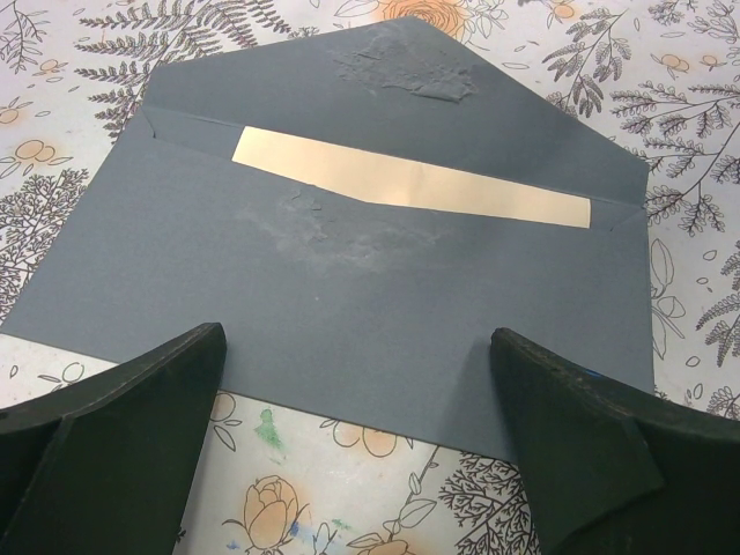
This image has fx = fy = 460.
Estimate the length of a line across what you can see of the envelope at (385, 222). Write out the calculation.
Real size ~ 22.0 cm
Endpoints: (112, 150), (647, 291)
Size in the image = sqrt((647 - 112)**2 + (291 - 150)**2) = 553 px
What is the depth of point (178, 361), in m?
0.113
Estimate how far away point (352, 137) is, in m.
0.190
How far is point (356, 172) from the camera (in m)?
0.184
